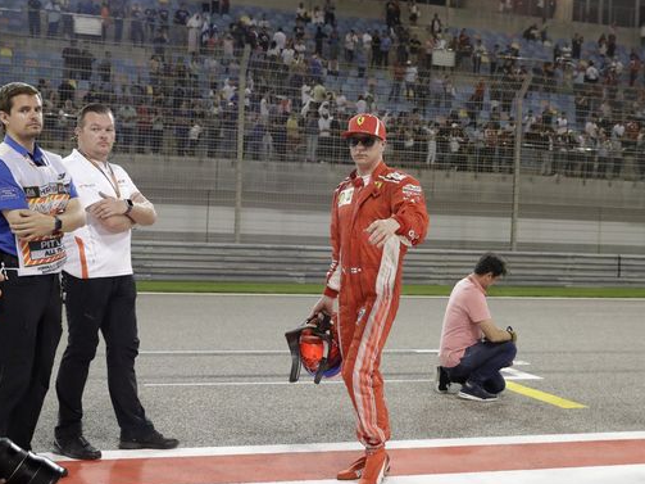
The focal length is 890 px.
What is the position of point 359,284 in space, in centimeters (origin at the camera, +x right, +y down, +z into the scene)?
(21, 24, 496)

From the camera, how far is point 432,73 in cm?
2094

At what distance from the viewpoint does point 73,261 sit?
523cm

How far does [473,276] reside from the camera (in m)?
7.38

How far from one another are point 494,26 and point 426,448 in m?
31.8

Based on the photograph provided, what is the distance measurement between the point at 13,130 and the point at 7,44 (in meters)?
12.7

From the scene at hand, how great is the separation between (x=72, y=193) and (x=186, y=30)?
19.1 m

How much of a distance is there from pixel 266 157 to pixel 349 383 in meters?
12.4

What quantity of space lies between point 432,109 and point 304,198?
316cm

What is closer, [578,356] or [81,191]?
[81,191]

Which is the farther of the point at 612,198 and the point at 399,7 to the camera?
the point at 399,7

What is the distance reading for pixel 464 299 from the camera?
7351 millimetres

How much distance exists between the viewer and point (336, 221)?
5.31 metres

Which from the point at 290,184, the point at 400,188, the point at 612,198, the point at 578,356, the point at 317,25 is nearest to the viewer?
the point at 400,188

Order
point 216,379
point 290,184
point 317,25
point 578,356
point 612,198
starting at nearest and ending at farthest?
point 216,379 → point 578,356 → point 290,184 → point 612,198 → point 317,25

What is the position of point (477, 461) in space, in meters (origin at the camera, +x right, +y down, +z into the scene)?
(0.95, 1.34, 5.46)

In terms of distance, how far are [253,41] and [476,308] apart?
21.2 metres

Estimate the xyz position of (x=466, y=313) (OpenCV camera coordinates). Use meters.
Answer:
(1.18, 0.59, 7.37)

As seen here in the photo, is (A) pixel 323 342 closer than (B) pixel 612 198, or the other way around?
(A) pixel 323 342

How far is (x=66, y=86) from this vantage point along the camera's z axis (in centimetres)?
1600

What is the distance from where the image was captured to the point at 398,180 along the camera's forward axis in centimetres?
498

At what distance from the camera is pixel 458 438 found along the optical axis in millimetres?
6013

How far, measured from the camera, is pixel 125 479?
15.8 ft
